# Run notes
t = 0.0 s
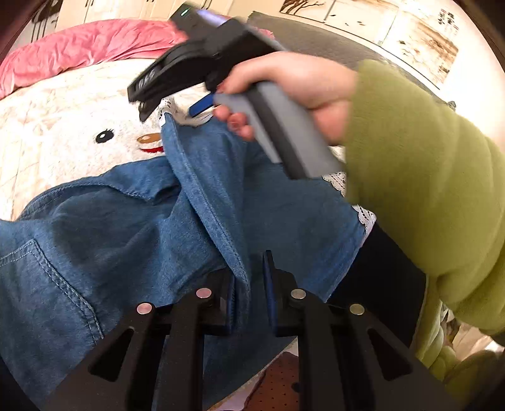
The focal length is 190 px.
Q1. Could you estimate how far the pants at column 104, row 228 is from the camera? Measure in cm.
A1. Somewhere near 10.1 centimetres.

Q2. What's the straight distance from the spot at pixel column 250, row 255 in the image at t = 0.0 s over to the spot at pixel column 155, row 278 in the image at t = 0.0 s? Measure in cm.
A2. I get 6.8 centimetres.

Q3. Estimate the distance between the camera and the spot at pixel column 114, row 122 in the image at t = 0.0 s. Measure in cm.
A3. It's roughly 19.4 centimetres from the lens.

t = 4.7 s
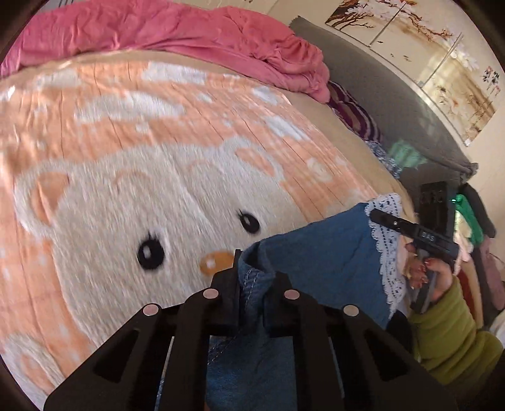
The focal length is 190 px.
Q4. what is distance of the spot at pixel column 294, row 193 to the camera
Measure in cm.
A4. 29.2 centimetres from the camera.

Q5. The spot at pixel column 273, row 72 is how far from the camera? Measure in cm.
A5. 62.0 centimetres from the camera.

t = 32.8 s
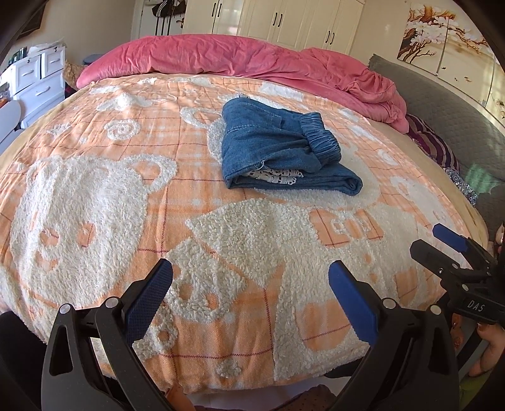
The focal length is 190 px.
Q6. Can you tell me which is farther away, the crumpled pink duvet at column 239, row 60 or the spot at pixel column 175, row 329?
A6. My answer is the crumpled pink duvet at column 239, row 60.

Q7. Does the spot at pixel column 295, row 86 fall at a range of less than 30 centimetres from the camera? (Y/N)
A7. N.

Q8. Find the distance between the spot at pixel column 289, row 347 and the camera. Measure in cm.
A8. 11.7 centimetres or so.

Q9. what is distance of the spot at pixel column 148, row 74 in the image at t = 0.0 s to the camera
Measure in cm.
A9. The camera is 11.7 centimetres from the spot at pixel column 148, row 74 in the image at t = 0.0 s.

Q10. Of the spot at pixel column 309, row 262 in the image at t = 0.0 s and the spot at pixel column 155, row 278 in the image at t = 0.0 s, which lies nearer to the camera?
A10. The spot at pixel column 155, row 278 in the image at t = 0.0 s is closer to the camera.

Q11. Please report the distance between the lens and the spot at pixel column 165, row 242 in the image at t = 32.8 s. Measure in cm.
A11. Depth: 14.1 centimetres.

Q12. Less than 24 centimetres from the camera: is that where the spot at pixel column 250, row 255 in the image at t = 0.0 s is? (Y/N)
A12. Y.

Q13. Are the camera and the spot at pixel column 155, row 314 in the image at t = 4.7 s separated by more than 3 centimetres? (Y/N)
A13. Y.

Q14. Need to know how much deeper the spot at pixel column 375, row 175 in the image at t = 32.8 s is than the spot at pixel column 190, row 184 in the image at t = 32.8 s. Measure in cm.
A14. Approximately 12.4 centimetres.

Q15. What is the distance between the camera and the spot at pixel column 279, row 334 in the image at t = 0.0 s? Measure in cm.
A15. The camera is 6.5 centimetres from the spot at pixel column 279, row 334 in the image at t = 0.0 s.

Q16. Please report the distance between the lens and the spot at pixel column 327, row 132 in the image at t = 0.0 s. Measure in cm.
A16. 10.5 centimetres or so.

